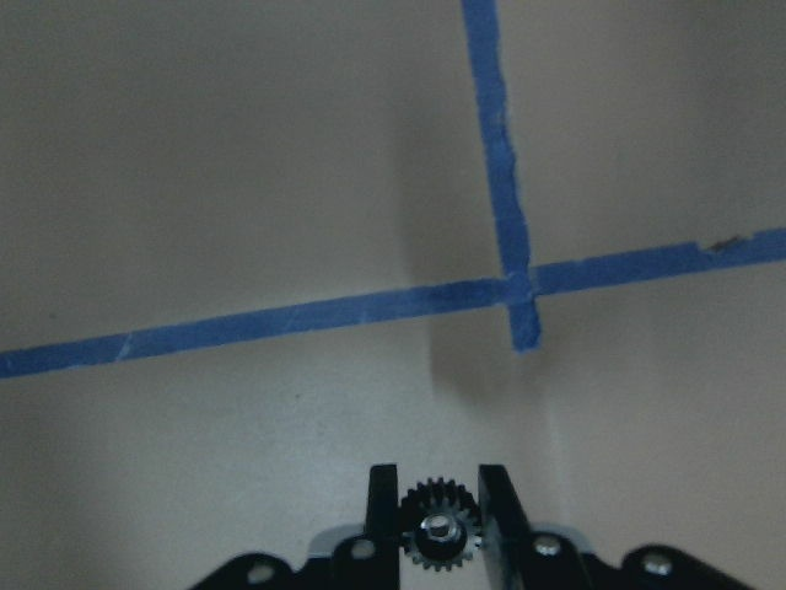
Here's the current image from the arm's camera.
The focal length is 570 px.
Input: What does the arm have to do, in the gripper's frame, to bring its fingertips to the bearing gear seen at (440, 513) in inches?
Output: right 0.0, down 0.0 and back 0.3
